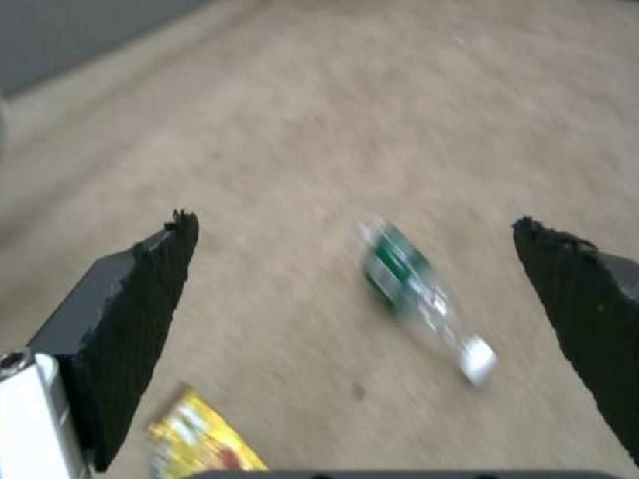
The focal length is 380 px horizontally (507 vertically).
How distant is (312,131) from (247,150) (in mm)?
120

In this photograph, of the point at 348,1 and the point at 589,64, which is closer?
the point at 589,64

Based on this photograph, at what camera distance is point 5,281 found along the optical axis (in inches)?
19.02

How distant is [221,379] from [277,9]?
0.878m

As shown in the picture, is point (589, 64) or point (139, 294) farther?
point (589, 64)

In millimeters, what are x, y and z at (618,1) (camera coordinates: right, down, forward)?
(871, -520, 1062)

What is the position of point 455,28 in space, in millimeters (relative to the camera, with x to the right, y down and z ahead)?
(353, -411, 956)

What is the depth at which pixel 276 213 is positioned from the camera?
55.2cm

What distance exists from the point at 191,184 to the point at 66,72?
0.472m

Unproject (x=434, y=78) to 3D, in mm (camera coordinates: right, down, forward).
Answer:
(247, -258, 793)

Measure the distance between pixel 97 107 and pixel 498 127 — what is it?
2.516ft

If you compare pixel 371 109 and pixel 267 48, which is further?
pixel 267 48

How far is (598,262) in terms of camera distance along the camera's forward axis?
0.089 m

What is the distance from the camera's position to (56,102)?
2.467 feet

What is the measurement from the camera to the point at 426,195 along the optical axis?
57.0 centimetres

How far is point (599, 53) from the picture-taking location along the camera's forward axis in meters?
0.863

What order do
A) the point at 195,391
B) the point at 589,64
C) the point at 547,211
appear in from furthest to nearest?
the point at 589,64, the point at 547,211, the point at 195,391

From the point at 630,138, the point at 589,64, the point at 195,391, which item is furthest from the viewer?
the point at 589,64

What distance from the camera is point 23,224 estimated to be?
544mm

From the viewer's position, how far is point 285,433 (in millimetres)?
366

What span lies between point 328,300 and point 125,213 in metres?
0.323

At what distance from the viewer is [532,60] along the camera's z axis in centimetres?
84.1

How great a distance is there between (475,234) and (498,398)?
0.624 feet
